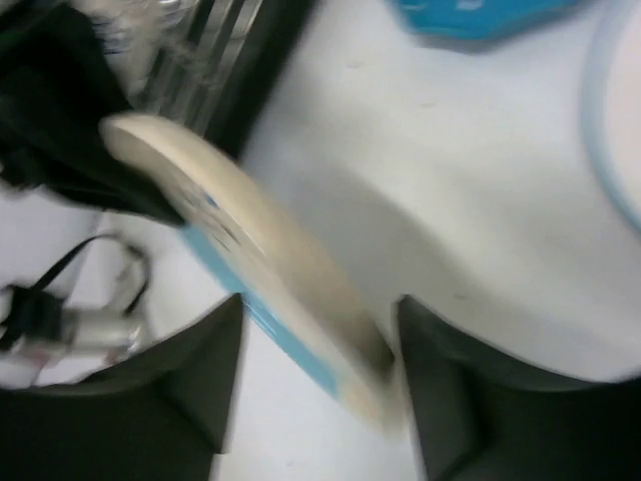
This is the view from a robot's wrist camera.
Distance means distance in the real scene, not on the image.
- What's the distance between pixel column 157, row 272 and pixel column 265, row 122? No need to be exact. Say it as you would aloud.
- Ten inches
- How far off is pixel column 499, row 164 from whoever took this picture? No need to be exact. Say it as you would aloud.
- Nine inches
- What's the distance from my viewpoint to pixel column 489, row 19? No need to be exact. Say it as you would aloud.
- Nine inches
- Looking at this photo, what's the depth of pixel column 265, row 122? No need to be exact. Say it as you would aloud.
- Sixteen inches
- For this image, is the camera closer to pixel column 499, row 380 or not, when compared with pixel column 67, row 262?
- Yes
